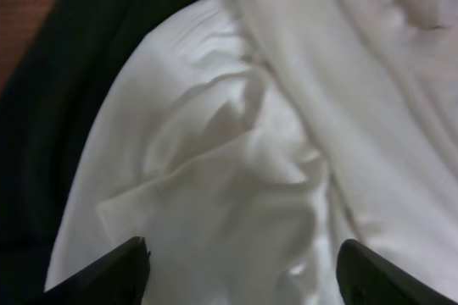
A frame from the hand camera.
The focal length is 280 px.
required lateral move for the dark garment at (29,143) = left
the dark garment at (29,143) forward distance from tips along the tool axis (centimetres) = 1.9
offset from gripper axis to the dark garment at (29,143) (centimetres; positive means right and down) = (-7.8, -3.3)
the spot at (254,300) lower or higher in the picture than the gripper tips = lower
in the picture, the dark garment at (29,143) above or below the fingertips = above
